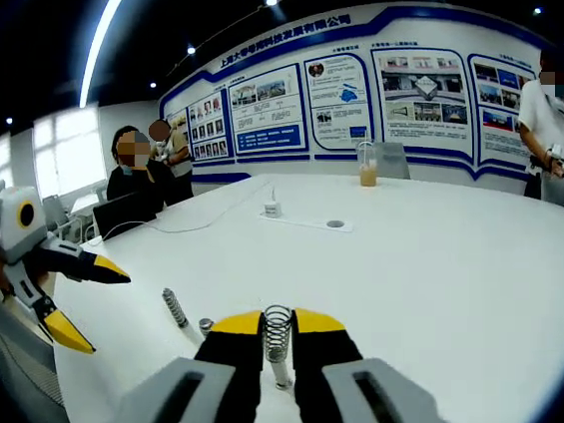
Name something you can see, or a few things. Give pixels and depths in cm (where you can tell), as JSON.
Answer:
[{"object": "pin", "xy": [278, 372], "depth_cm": 13.0}, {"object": "spring", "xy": [278, 332]}, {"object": "table", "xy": [196, 219], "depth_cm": 60.9}]

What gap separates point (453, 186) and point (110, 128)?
5.25 metres

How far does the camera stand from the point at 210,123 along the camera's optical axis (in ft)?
10.05

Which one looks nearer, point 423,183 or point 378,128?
point 423,183

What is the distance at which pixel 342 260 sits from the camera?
0.33m

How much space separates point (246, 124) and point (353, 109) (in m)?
1.48

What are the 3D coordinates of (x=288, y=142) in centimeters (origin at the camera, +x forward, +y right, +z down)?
(243.5, 8.6, -83.6)

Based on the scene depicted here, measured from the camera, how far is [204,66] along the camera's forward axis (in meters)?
2.71

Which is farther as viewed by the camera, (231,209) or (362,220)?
(231,209)

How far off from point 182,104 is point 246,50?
1.81 meters

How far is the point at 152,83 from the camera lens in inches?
122.90

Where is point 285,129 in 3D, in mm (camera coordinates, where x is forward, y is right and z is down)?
(2383, 50, -987)

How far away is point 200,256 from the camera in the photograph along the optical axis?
389mm

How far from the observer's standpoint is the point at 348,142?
202.6cm

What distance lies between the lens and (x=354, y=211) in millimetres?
541

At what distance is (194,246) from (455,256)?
1.737 ft

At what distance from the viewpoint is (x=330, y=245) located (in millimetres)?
385
